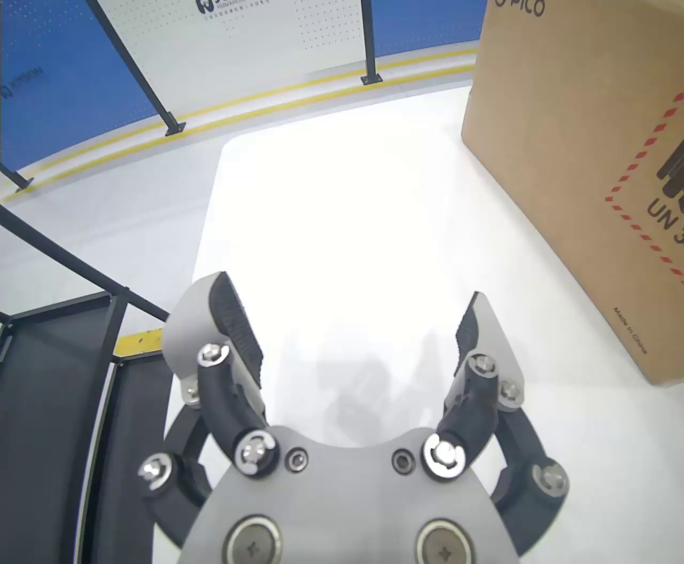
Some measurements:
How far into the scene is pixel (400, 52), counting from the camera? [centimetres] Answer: Around 166.3 centimetres
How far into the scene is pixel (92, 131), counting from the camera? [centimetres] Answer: Around 157.9 centimetres
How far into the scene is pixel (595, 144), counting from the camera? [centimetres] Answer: Around 14.9 centimetres
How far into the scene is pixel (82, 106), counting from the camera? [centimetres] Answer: Around 143.5 centimetres
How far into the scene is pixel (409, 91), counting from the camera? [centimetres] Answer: Around 163.7 centimetres
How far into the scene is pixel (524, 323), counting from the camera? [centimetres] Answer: Around 19.0 centimetres
